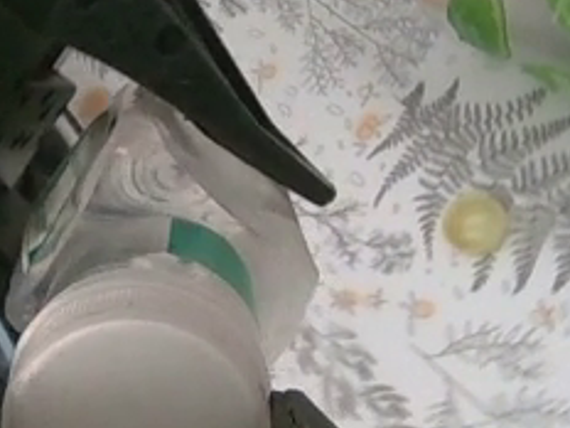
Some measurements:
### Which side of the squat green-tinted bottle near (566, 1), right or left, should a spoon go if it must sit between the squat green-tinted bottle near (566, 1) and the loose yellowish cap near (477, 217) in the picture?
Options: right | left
left

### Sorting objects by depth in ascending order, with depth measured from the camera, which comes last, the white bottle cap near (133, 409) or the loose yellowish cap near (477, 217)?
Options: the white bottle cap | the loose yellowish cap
the loose yellowish cap

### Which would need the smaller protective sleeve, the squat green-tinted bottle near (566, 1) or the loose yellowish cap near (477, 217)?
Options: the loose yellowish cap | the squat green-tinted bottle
the loose yellowish cap

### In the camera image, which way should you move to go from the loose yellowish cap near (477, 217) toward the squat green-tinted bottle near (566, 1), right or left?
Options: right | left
right

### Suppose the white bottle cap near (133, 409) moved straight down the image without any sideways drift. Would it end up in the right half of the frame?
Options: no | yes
no

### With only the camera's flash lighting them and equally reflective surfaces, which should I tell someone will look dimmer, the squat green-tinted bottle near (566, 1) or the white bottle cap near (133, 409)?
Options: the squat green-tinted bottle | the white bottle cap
the squat green-tinted bottle

